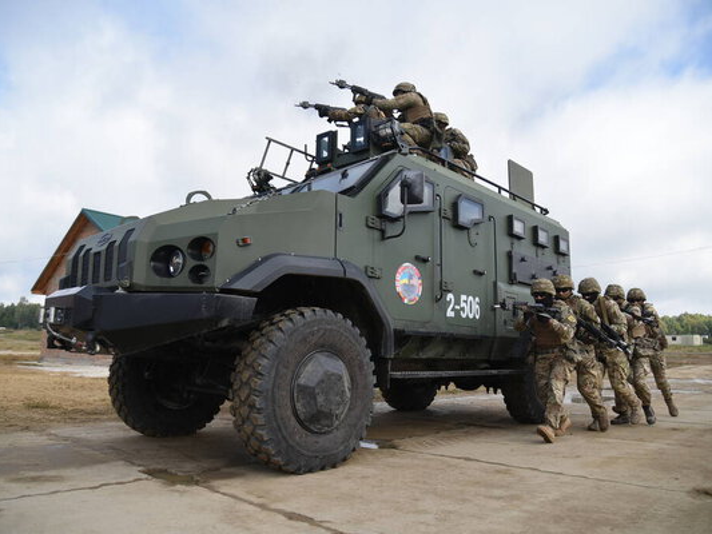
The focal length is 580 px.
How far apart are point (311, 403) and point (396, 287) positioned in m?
1.38

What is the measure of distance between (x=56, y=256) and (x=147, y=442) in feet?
65.6

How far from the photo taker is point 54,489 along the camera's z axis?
315 cm

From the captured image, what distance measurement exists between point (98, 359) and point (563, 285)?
55.9 feet

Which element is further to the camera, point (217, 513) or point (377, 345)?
point (377, 345)

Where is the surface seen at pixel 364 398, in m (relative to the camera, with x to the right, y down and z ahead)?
(0.05, 0.89, 3.93)

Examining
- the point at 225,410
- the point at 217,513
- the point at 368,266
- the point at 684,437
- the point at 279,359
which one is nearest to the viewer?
the point at 217,513

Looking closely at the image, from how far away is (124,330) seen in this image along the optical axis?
135 inches

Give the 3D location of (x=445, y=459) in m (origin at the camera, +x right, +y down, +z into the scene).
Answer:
(0.64, 1.39, 4.19)

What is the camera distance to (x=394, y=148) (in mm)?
5314

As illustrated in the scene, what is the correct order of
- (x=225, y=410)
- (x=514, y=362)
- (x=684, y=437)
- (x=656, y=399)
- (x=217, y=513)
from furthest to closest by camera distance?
(x=656, y=399), (x=225, y=410), (x=514, y=362), (x=684, y=437), (x=217, y=513)

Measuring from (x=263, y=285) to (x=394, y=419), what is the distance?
3.84 metres

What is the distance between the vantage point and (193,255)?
3.57 metres

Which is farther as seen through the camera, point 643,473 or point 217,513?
point 643,473

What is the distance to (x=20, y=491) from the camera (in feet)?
10.1

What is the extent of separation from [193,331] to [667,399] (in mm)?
6248

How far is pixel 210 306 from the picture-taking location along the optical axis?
335 centimetres

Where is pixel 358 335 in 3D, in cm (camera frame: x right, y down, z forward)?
(2, 47, 395)

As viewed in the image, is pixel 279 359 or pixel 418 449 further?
pixel 418 449

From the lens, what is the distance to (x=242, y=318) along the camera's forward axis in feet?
11.3

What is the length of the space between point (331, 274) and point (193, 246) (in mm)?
908

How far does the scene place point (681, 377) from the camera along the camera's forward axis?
1547 centimetres

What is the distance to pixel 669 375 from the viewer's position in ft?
52.8
